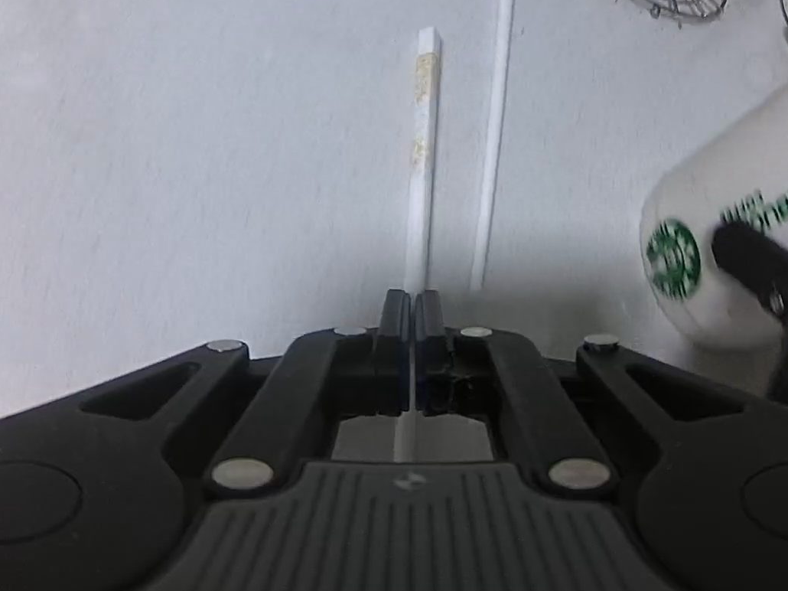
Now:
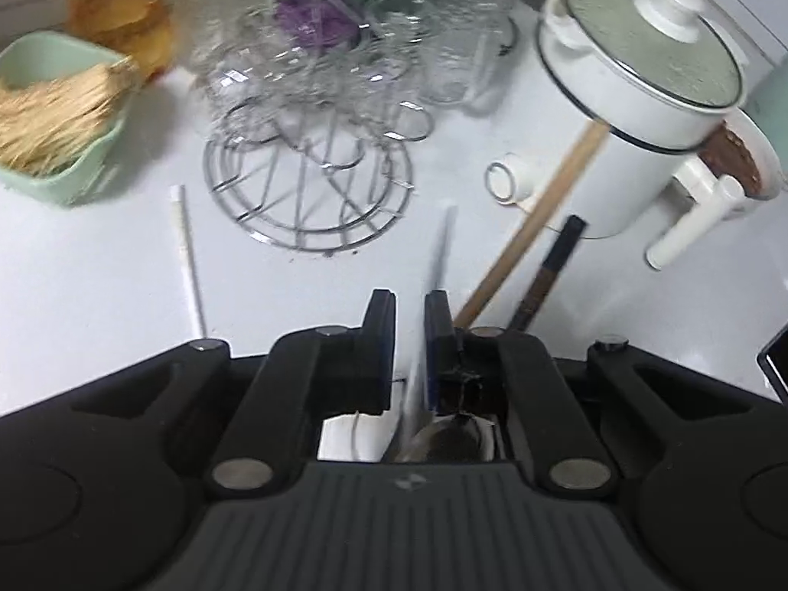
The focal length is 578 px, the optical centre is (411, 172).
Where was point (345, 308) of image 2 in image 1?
[675, 75]
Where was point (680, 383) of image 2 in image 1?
on the gripper
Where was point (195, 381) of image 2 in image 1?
on the gripper
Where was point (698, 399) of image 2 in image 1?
on the gripper
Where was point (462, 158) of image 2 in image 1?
out of view
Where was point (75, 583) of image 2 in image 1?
on the gripper
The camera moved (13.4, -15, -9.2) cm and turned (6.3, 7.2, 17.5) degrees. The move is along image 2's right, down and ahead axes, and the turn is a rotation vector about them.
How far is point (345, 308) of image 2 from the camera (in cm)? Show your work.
In image 1: (675, 75)
Lens distortion: too large to triangulate
Depth ~ 39.5 cm
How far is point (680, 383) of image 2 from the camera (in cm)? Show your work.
In image 1: it moves with the camera, so can't triangulate
Depth ~ 8.1 cm
